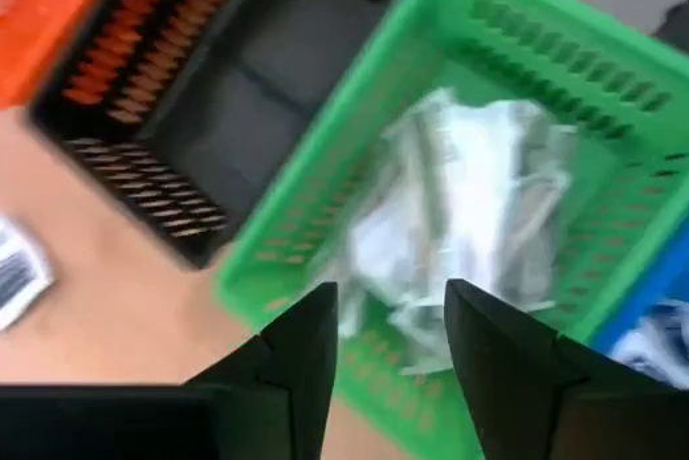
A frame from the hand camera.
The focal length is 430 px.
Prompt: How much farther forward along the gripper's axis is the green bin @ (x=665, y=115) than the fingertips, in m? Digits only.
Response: 0.054

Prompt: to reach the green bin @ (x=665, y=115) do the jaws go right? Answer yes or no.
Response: Yes.

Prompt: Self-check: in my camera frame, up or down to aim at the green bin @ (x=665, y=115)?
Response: up

